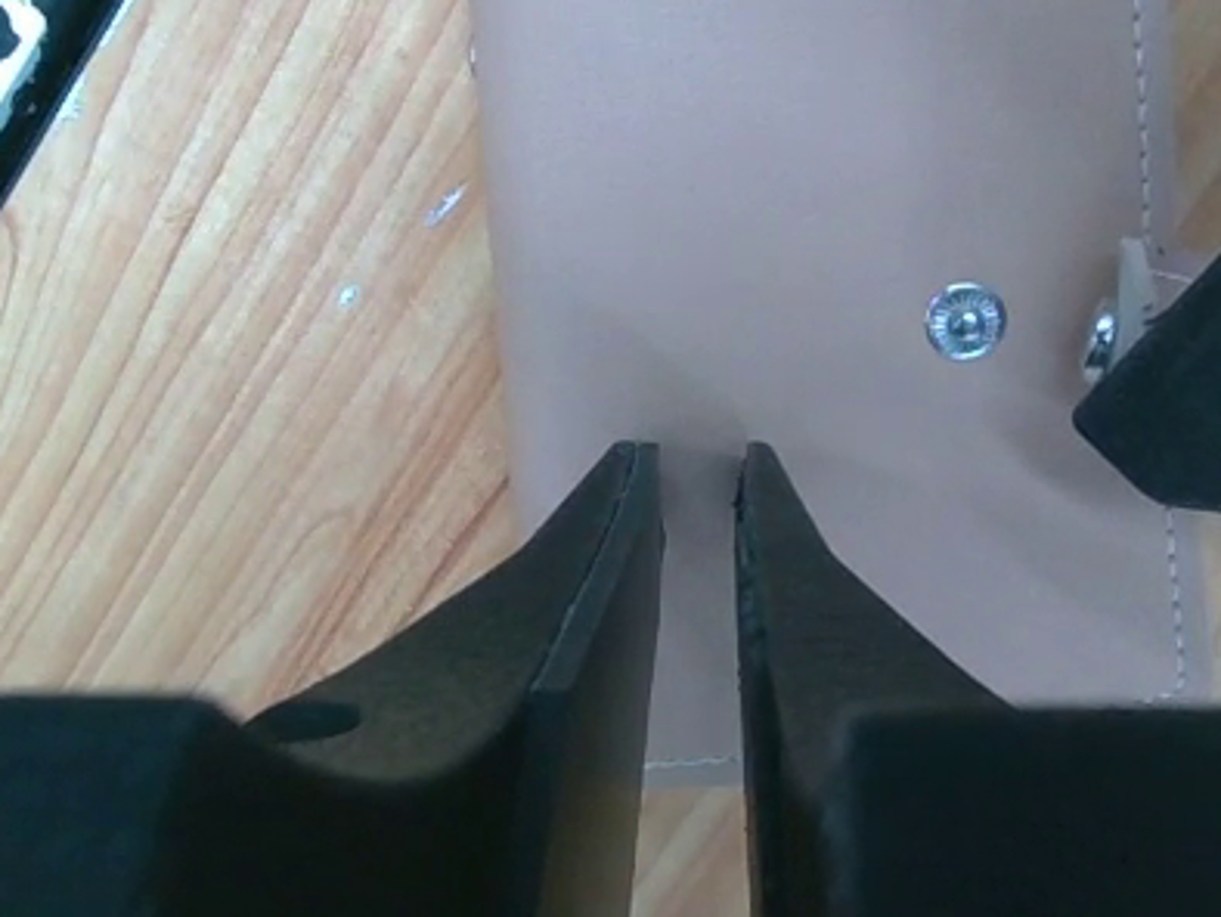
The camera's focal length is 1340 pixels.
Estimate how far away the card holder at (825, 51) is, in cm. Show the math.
Actual size ~ 7.3 cm
Edges: (501, 334), (1112, 279)
Size in pixels = sqrt((1112 - 501)**2 + (334 - 279)**2) = 613 px
Distance = focal length * actual size / size in pixels = 1340 * 7.3 / 613 = 16.0 cm
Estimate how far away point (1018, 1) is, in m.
0.151
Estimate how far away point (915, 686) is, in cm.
8.1
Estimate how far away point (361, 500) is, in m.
0.170
